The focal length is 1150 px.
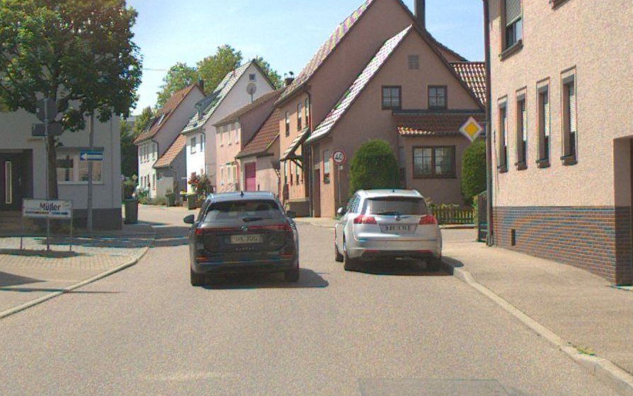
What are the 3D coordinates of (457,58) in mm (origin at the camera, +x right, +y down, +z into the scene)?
(6598, -6168, 53592)

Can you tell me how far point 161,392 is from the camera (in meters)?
8.73

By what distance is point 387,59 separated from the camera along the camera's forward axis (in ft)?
167

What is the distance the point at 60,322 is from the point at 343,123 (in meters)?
37.1

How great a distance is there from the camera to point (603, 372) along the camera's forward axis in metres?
9.52

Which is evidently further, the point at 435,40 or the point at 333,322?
the point at 435,40

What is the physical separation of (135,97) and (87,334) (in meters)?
26.6

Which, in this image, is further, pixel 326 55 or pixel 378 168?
pixel 326 55

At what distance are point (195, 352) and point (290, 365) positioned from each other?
1.17 metres

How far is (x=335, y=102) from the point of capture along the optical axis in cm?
5562

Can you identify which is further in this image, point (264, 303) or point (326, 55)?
point (326, 55)

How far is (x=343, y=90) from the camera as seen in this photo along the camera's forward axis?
2193 inches

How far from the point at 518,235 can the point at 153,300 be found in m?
10.8

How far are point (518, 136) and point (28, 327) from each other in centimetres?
1340

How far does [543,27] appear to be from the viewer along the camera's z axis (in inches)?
862

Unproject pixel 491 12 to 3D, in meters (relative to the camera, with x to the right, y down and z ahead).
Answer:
(4.06, -4.09, 26.62)

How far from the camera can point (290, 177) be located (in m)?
63.2

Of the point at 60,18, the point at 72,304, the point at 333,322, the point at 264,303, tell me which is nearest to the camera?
the point at 333,322

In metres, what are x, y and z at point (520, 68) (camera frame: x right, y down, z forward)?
(4.25, -2.56, 23.94)

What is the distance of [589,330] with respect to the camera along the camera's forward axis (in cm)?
1190

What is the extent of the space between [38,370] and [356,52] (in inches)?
1833

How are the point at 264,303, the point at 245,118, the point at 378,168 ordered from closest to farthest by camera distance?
the point at 264,303 → the point at 378,168 → the point at 245,118

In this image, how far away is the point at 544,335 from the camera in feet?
39.1
